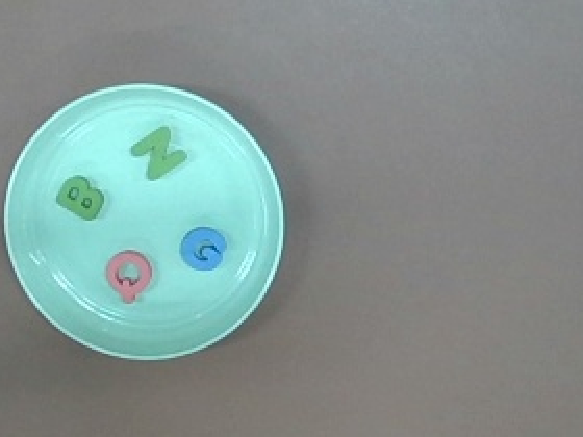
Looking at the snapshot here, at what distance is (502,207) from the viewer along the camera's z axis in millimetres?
593

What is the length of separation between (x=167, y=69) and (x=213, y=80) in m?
0.03

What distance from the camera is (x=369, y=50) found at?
573mm

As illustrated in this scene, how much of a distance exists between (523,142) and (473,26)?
91 millimetres

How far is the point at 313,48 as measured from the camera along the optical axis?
57.3 cm

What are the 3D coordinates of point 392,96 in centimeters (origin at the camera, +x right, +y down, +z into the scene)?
(7.2, -8.7, 57.9)

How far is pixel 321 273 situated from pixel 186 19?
208mm

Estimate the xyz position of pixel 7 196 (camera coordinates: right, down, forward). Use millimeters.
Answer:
(-199, -15, 556)

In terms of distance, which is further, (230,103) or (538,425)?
(538,425)

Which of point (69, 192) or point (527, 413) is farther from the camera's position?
point (527, 413)

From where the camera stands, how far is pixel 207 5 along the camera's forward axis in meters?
0.57

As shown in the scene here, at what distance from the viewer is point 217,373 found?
2.002ft

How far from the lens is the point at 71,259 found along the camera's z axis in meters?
0.59

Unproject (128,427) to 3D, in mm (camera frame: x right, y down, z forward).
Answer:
(-126, 161, 616)

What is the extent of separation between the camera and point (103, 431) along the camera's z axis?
0.62 meters

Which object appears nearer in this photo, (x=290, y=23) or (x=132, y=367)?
(x=290, y=23)

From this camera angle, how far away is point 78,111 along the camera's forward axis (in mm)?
557

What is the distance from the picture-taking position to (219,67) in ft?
1.88

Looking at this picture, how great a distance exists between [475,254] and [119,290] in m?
0.26

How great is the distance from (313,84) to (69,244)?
0.21 m

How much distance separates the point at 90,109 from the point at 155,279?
0.435 ft
